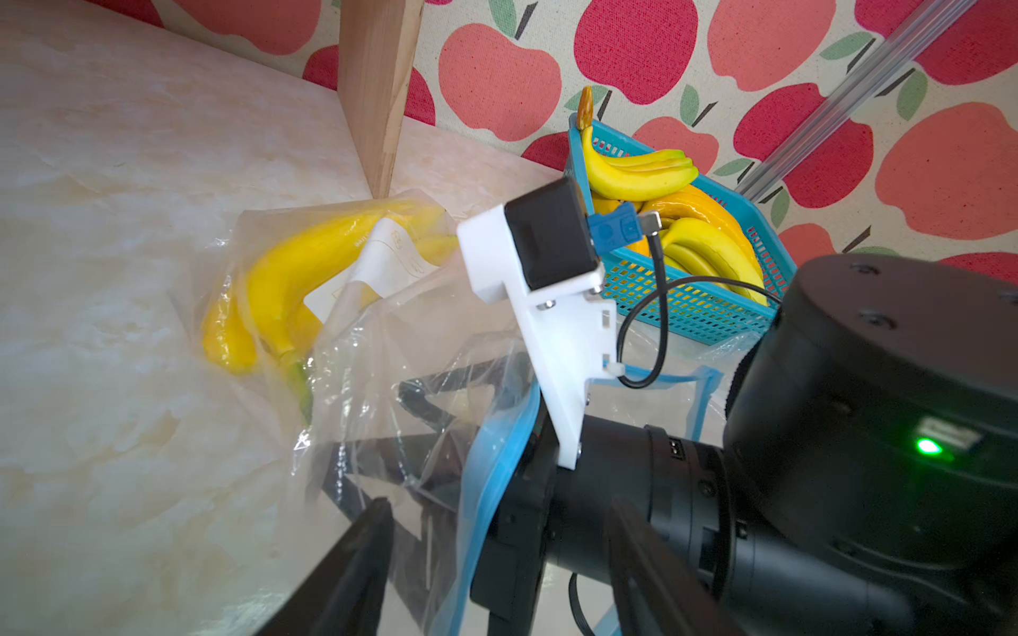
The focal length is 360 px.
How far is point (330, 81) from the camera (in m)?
0.496
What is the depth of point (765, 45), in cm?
53.4
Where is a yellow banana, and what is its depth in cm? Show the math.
Position in the image: (691, 232)
Opposite edges: (671, 226), (757, 272)
Size in pixels = √((757 − 671)² + (272 − 226)²) = 98 px
Actual size ≈ 11.6 cm
Distance from the camera = focal length × actual size / size in pixels = 360 × 11.6 / 98 = 42.6 cm
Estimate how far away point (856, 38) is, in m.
0.539
